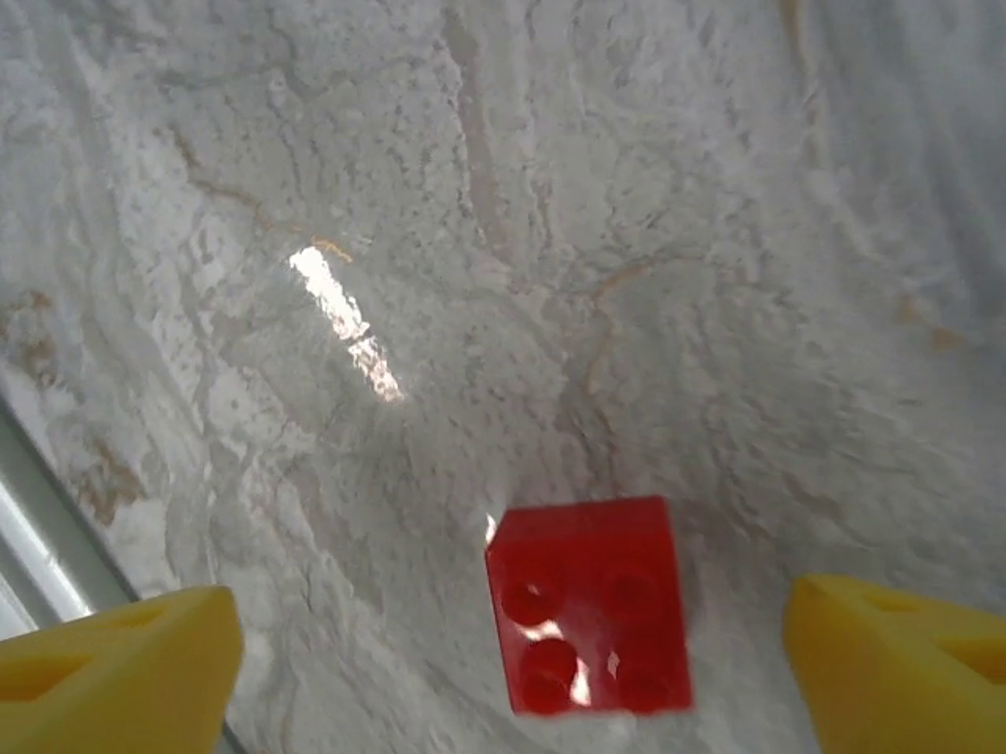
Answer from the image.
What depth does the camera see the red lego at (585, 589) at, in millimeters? 102mm
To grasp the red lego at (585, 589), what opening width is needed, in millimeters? 31mm
